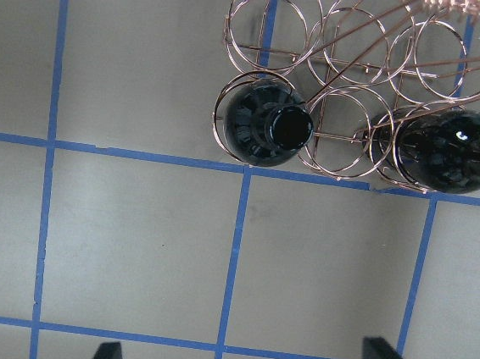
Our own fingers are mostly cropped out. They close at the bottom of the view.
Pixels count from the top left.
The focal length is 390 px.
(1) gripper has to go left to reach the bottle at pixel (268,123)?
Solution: No.
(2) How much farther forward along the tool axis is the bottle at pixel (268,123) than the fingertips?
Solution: Something like 0.081 metres.
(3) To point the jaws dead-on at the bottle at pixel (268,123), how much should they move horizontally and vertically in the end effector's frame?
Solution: You'd move 0.022 metres to the right and 0.099 metres up.
